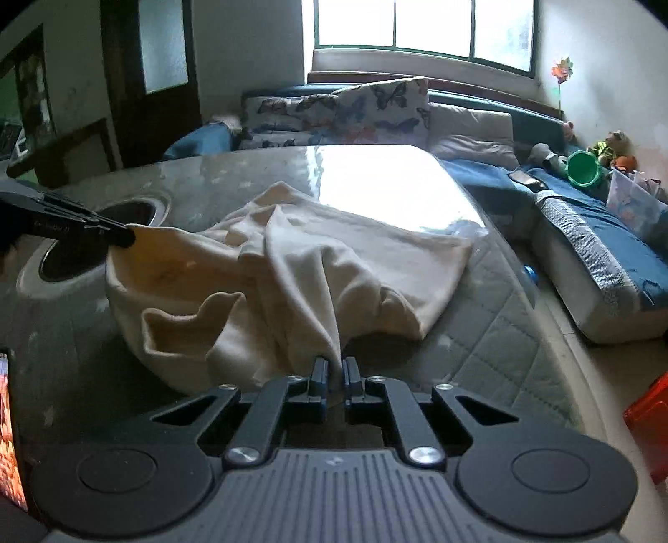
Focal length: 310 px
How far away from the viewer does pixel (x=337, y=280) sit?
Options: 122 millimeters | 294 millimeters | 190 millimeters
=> 190 millimeters
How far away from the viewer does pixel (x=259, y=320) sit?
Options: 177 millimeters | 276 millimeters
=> 177 millimeters
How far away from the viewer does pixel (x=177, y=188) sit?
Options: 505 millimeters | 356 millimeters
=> 505 millimeters
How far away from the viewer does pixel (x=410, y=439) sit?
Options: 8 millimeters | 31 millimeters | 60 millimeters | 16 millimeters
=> 60 millimeters
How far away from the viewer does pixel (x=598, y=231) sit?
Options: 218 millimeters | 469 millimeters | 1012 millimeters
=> 1012 millimeters
